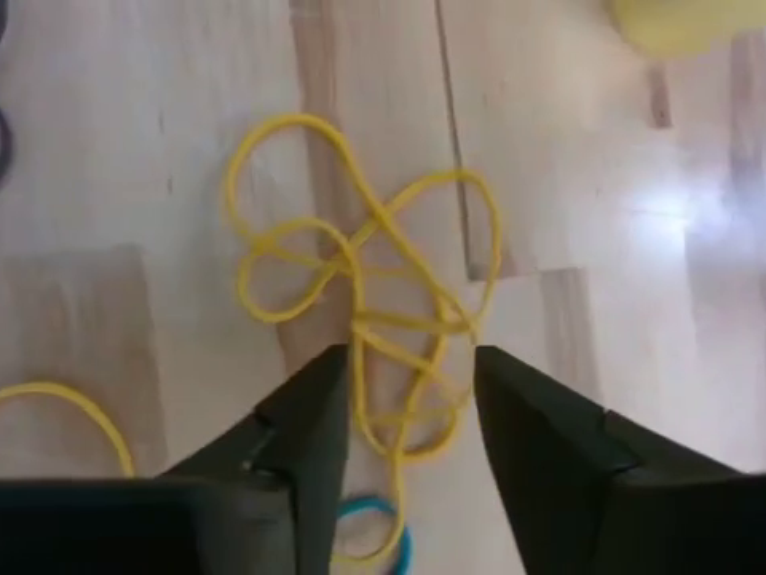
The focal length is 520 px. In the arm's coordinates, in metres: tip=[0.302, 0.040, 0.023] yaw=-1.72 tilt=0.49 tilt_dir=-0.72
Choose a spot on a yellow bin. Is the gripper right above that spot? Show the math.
Yellow bin: pixel (671, 26)
Where the gripper would land: (375, 357)
Gap right in the picture ≈ 0.091 m
Gap up in the picture ≈ 0.102 m
Picture right, in the arm's axes = (cos(yaw), sin(yaw)) = (cos(-1.72), sin(-1.72)) = (-0.149, -0.989)
Picture up, in the arm's axes = (-sin(yaw), cos(yaw)) = (0.989, -0.149)
Move = gap right × picture right + gap up × picture up = 0.091 × (-0.149, -0.989) + 0.102 × (0.989, -0.149) = (0.087, -0.105) m
Goal = tip + move = (0.302, 0.040) + (0.087, -0.105) = (0.389, -0.065) m
Length of the move = √(0.087² + (-0.105)²) = 0.136 m
Lined up (within 0.02 m)? 0.136 ≥ 0.02, so no
